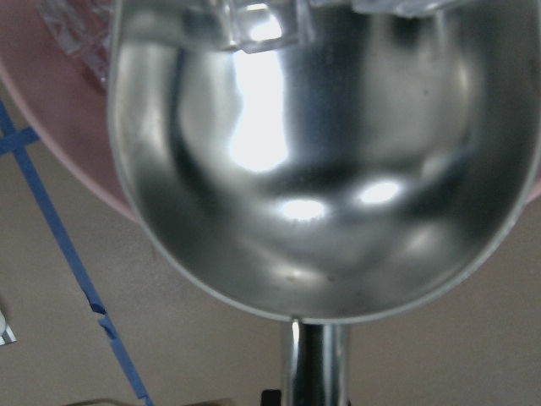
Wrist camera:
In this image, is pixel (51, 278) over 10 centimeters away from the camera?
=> yes
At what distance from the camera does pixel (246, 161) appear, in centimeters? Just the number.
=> 12.2
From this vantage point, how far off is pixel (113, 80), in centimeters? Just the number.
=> 11.5
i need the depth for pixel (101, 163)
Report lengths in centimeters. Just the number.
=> 14.0
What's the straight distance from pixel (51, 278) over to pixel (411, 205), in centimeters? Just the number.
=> 25.1
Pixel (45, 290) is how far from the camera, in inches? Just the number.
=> 10.7
